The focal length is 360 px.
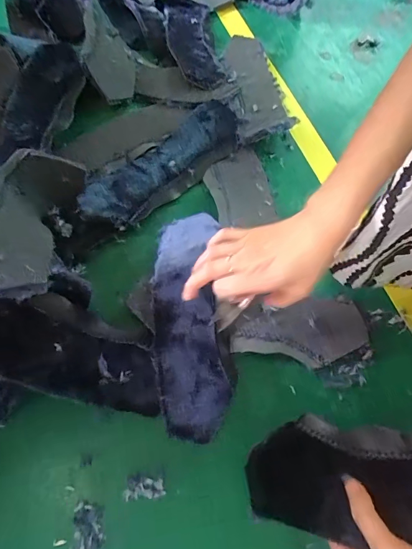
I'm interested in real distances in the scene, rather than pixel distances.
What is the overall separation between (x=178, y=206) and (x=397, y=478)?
42.9cm

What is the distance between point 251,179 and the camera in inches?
22.87

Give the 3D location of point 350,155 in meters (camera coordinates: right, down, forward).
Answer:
(0.134, -0.110, 0.334)

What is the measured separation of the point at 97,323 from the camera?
0.43 metres

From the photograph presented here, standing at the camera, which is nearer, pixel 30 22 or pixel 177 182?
pixel 177 182

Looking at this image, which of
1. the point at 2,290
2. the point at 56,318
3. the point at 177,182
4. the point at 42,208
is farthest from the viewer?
the point at 177,182

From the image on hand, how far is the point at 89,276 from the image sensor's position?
19.81 inches

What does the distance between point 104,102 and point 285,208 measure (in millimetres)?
360

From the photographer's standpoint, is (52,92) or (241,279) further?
(52,92)

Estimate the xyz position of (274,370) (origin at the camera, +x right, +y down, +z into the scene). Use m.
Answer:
(0.087, 0.122, 0.458)

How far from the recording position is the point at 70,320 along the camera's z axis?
40.7 centimetres

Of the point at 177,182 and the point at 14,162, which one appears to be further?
the point at 177,182

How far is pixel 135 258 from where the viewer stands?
20.70 inches

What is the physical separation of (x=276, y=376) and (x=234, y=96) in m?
0.46

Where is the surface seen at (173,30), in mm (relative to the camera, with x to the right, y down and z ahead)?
(-61, -464, 684)

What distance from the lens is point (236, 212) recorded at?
52.5 cm

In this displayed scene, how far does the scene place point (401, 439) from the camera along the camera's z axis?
0.988 feet

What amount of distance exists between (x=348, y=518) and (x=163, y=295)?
0.958 feet

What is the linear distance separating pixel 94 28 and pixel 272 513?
732mm

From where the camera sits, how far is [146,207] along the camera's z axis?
21.37 inches

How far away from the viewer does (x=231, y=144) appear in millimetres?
592

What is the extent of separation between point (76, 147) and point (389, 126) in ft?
1.64

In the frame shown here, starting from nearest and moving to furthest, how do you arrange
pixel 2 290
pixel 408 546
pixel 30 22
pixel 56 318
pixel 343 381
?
pixel 408 546, pixel 2 290, pixel 56 318, pixel 343 381, pixel 30 22
